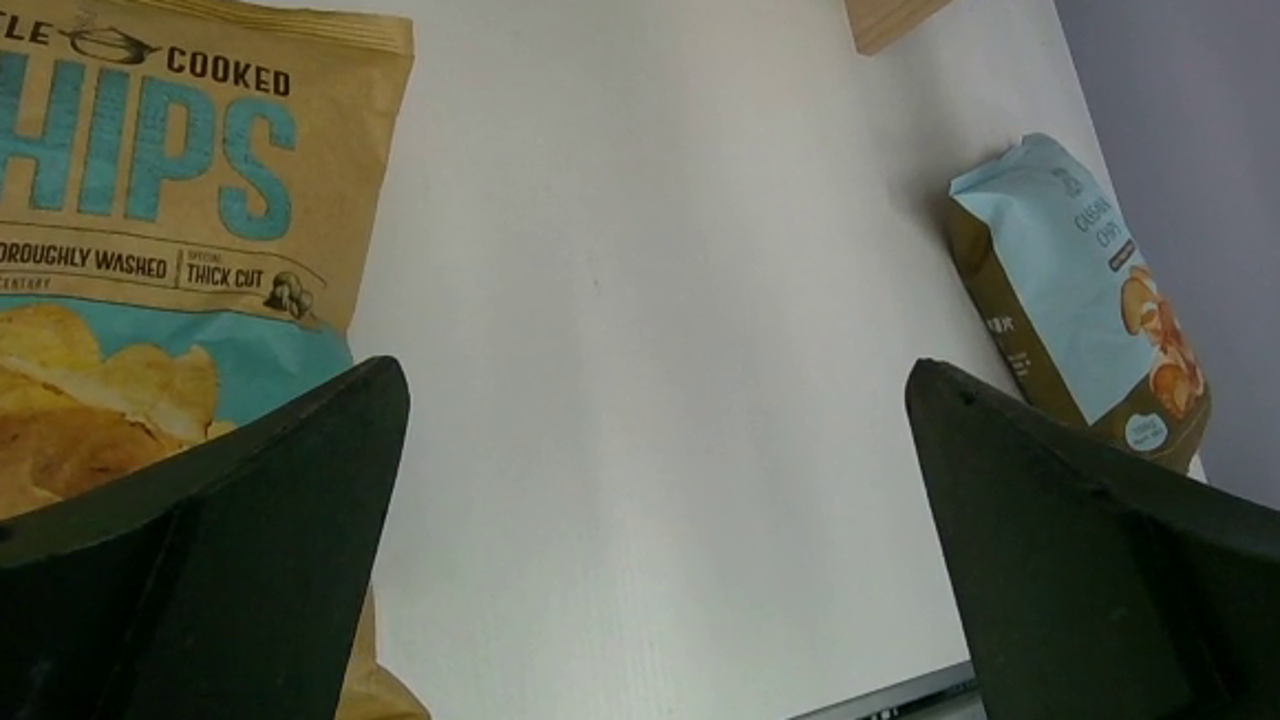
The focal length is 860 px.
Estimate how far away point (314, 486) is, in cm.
11.0
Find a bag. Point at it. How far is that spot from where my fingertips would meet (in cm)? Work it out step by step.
Where the fingertips would meet: pixel (663, 387), depth ≈ 14.9 cm
Bag: pixel (1060, 283), depth ≈ 55.5 cm
Ahead = object depth - fingertip depth = 55.5 - 14.9 = 40.6 cm
Right of the fingertips ≈ 25.2 cm
Down from the fingertips ≈ -1.4 cm
Straight-line distance = √(ahead² + right² + down²) = √(40.6² + 25.2² + (-1.4)²) = 47.8 cm
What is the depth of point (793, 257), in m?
0.509
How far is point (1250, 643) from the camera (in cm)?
6.5
